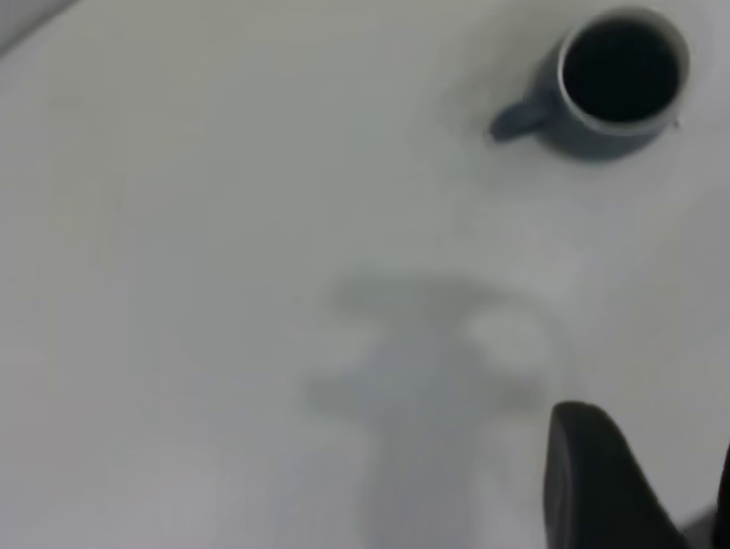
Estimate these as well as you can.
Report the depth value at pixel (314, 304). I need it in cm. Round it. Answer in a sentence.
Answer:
The depth of pixel (314, 304) is 58 cm.
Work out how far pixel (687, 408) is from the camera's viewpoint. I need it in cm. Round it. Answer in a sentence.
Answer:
From the look of it, pixel (687, 408) is 54 cm from the camera.
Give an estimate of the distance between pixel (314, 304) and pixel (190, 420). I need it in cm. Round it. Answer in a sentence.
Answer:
The vector from pixel (314, 304) to pixel (190, 420) has a length of 13 cm.
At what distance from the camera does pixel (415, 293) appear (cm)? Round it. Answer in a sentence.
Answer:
The camera depth at pixel (415, 293) is 57 cm.
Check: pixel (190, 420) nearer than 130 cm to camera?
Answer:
yes
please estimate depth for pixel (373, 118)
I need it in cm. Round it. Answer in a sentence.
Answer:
The depth of pixel (373, 118) is 58 cm.
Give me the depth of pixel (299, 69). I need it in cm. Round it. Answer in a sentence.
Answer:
Relative to the camera, pixel (299, 69) sits at a depth of 58 cm.
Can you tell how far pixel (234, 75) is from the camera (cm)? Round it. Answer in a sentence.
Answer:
Seen from the camera, pixel (234, 75) lies at a depth of 59 cm.
